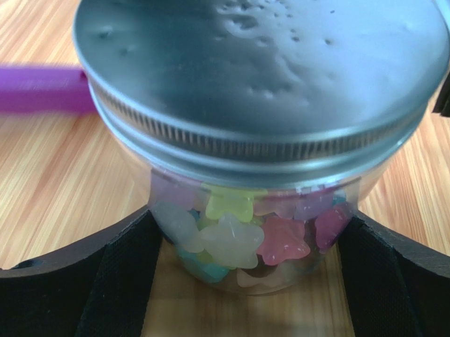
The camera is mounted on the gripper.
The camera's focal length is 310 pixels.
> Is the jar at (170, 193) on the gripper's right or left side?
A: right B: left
B
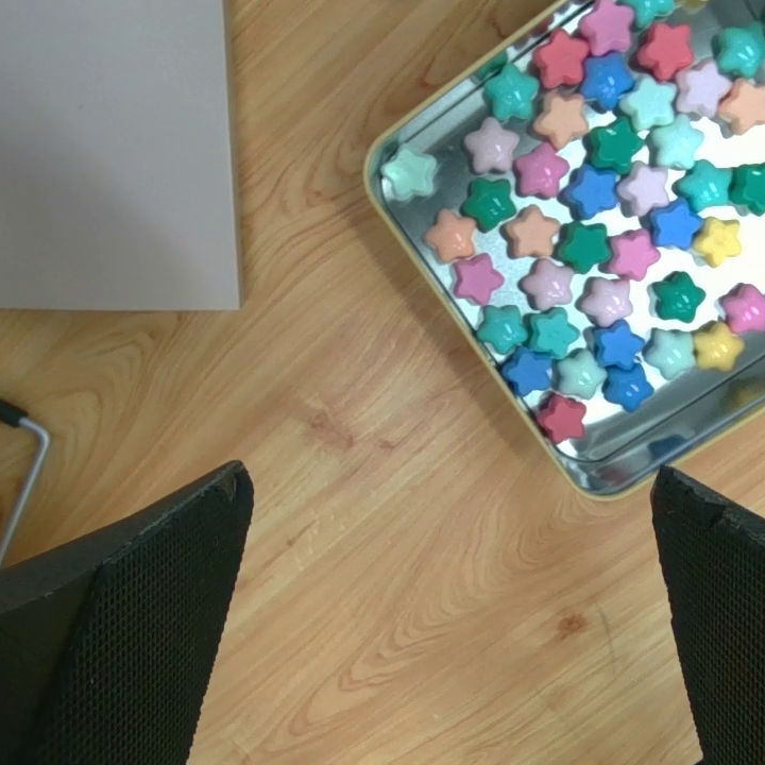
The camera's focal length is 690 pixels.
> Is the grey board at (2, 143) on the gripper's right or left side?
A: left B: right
A
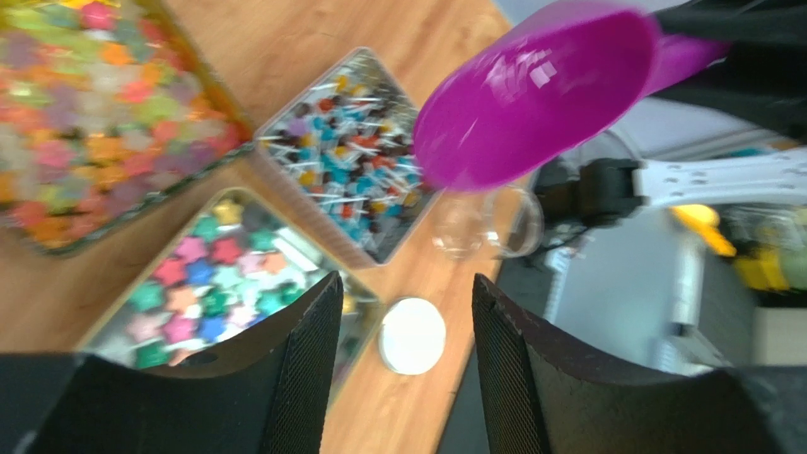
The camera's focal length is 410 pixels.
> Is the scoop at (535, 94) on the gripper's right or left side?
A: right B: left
A
